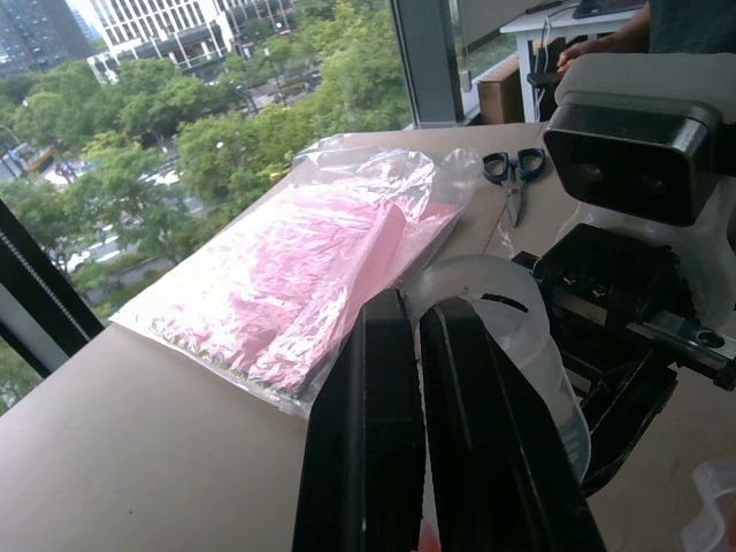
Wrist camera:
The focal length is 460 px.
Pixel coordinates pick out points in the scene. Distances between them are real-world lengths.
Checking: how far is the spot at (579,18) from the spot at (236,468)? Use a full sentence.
The spot at (579,18) and the spot at (236,468) sit about 45 in from each other.

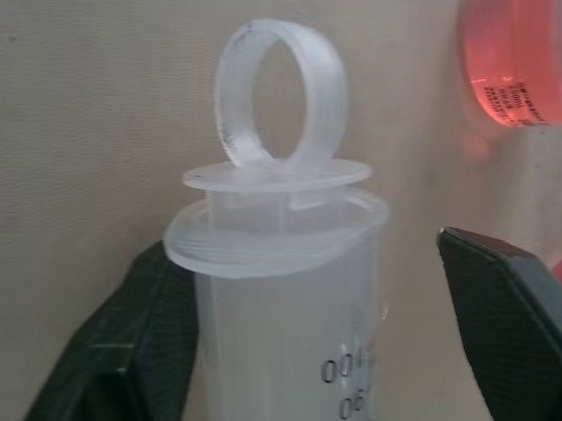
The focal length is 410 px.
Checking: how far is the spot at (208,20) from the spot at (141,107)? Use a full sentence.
The spot at (208,20) and the spot at (141,107) sit about 1 in from each other.

